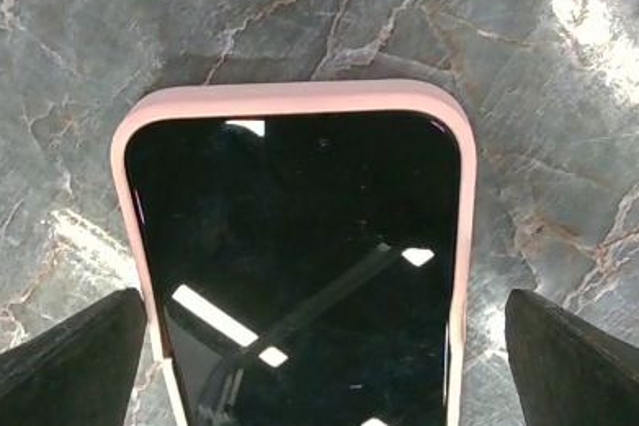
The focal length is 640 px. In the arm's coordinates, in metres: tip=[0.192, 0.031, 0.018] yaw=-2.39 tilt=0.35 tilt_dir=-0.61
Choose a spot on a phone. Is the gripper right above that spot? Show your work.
Phone: at (299, 213)
Going straight down, the gripper lands at: (323, 302)
Gap right in the image: about -0.004 m
Gap up in the image: about 0.023 m
Image right, in the arm's axes = (cos(yaw), sin(yaw)) = (cos(-2.39), sin(-2.39)) = (-0.731, -0.683)
Image up, in the arm's axes = (-sin(yaw), cos(yaw)) = (0.683, -0.731)
Move = gap right * image right + gap up * image up = -0.004 * (-0.731, -0.683) + 0.023 * (0.683, -0.731) = (0.019, -0.014) m
Target = tip + move = (0.192, 0.031) + (0.019, -0.014) = (0.211, 0.017) m
Distance to move = sqrt(0.019^2 + (-0.014)^2) = 0.024 m
Lined up (within 0.02 m)? 0.024 >= 0.02, so no
